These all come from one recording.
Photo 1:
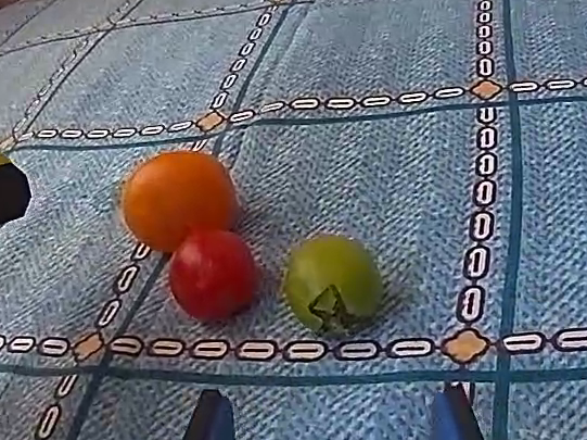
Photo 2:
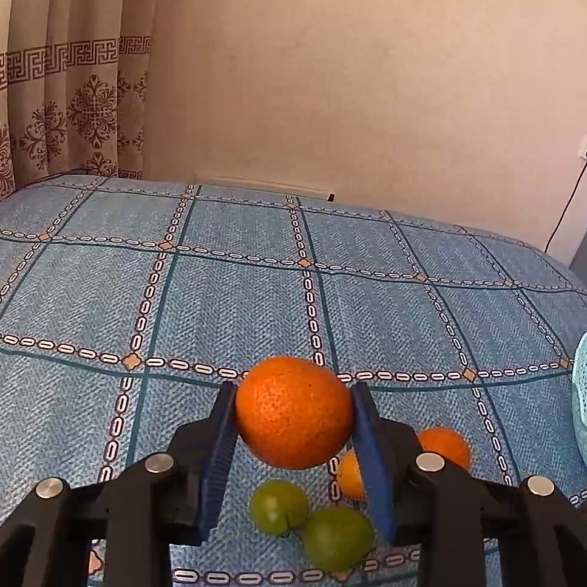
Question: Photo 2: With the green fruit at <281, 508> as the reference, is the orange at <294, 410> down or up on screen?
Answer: Up.

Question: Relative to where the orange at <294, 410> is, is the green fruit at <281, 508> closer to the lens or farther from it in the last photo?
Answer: Farther.

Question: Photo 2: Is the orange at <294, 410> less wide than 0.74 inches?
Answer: No.

